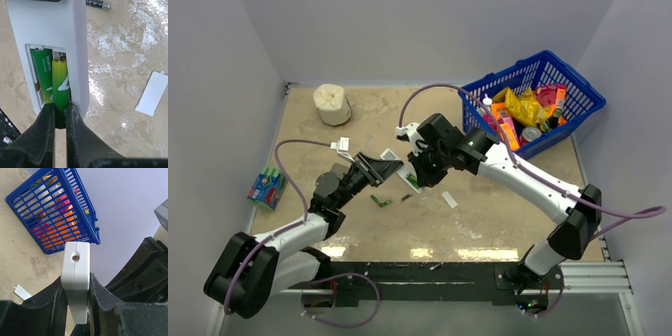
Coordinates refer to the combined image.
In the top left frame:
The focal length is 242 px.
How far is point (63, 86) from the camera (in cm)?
13.6
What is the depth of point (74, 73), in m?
0.130
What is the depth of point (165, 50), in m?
0.308
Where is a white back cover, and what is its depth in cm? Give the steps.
Location: (152, 93)
Opposite edges: (143, 113), (162, 72)
Apparent size = sqrt((162 - 143)**2 + (113 - 72)**2) = 45 px
Physical size ~ 6.2 cm
Depth = focal length * physical size / apparent size = 242 * 6.2 / 45 = 33.3 cm
